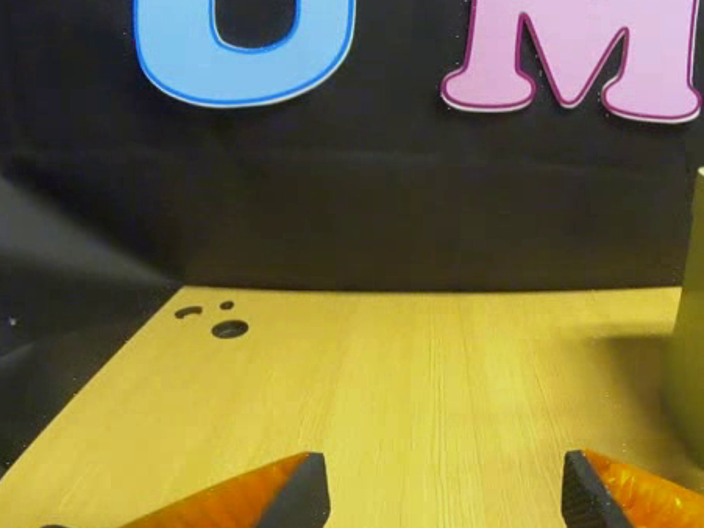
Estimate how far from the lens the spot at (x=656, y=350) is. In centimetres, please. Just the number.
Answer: 57
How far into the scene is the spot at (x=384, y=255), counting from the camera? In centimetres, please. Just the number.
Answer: 71
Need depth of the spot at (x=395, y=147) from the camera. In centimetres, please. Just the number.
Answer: 62
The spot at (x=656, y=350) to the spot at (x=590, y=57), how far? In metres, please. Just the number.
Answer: 0.45
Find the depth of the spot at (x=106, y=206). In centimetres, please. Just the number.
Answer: 71
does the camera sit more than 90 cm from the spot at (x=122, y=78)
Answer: No.
